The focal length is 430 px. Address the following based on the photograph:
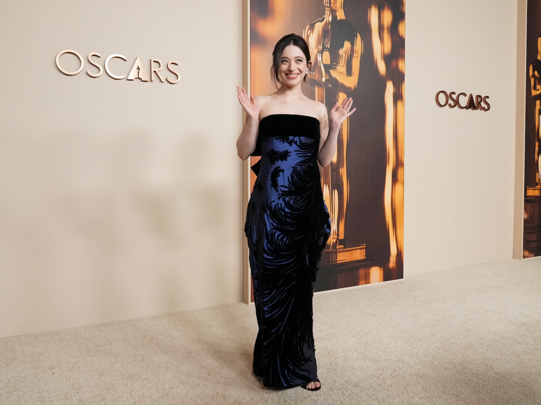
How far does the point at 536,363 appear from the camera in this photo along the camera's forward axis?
2170mm

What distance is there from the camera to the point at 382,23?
3.65 m

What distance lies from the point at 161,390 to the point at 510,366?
171 cm

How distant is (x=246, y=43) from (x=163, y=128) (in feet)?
2.83

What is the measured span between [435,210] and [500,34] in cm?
201

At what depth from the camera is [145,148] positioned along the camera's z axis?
295 centimetres

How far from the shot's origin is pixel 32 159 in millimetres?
2660

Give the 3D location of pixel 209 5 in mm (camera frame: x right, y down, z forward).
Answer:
(-432, -1397, 3083)

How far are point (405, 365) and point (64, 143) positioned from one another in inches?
92.7

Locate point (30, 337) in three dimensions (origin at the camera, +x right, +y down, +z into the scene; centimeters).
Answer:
(-143, 81, 266)

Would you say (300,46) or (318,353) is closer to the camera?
(300,46)

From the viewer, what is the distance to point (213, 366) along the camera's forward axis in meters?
2.23

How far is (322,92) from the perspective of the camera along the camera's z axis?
3425 millimetres

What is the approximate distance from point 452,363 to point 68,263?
2330mm

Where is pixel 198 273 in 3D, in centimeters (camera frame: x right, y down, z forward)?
(-52, 51, 317)

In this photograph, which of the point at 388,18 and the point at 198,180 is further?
the point at 388,18

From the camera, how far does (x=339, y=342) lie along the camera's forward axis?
251 cm

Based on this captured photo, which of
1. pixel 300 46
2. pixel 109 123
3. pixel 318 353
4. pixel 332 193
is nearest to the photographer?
pixel 300 46

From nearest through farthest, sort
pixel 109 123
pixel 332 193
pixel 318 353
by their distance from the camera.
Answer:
pixel 318 353
pixel 109 123
pixel 332 193

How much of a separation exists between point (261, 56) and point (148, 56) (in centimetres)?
78

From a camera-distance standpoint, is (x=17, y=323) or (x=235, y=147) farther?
(x=235, y=147)

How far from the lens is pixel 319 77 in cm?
341

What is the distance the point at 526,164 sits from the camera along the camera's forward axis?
4.53 meters
